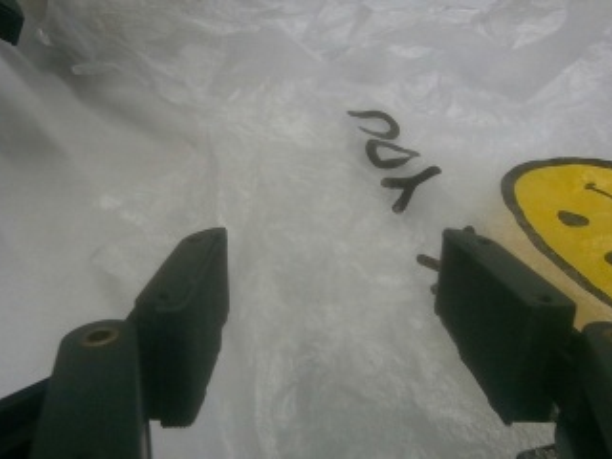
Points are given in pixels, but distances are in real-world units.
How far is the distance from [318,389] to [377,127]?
0.473ft

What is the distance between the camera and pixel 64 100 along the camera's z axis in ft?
0.799

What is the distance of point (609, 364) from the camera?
0.198ft

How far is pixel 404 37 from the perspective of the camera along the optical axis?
0.282 metres

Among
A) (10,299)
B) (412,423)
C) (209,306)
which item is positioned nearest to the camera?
(209,306)

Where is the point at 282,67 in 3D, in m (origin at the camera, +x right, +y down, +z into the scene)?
(-0.015, -0.102, 0.261)

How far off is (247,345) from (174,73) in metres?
0.182

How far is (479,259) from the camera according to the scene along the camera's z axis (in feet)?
0.280

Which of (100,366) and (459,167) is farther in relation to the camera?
(459,167)

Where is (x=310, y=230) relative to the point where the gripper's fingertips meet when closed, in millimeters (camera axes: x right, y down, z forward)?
(-4, -6, 82)

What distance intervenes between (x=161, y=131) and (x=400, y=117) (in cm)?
13.5

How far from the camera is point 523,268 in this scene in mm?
81

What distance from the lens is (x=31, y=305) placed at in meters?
0.172

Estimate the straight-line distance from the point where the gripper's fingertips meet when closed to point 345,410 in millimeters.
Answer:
68

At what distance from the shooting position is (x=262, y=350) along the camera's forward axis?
0.162 metres

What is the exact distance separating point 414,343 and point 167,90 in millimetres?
200

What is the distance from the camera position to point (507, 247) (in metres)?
0.182

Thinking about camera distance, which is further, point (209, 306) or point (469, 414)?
point (469, 414)

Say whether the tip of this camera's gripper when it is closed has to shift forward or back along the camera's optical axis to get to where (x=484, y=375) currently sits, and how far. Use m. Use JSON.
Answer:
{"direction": "back", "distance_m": 0.030}

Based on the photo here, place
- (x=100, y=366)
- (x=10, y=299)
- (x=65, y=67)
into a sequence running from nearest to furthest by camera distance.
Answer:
(x=100, y=366)
(x=10, y=299)
(x=65, y=67)

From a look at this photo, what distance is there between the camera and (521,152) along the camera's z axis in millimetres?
221

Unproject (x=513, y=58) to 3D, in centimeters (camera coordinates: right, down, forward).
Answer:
(13.3, -11.0, 26.8)

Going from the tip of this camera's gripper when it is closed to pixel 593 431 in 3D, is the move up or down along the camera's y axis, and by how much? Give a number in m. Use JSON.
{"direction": "down", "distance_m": 0.023}

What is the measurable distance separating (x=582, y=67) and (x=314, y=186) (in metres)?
0.183

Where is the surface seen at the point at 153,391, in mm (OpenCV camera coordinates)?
(-26, 27, 70)

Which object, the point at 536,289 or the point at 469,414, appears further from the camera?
the point at 469,414

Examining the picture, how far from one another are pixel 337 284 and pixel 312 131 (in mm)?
93
